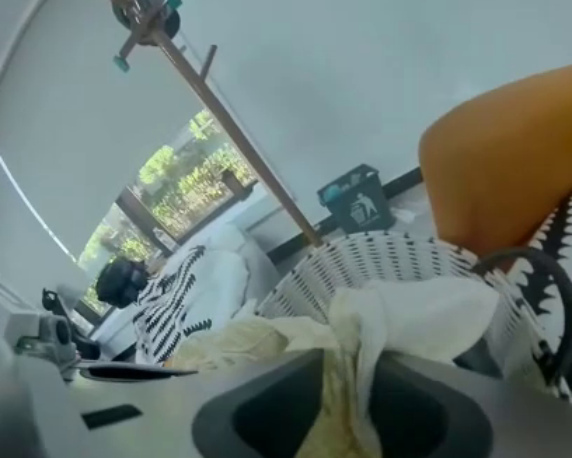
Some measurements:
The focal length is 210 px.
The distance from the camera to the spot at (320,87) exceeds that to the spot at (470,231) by 0.641 m.
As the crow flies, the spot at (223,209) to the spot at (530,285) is 1.406 m.
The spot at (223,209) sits 1.360 m from the camera.
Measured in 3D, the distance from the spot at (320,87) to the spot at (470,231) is 0.888 m.
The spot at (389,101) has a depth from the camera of 0.798 m.
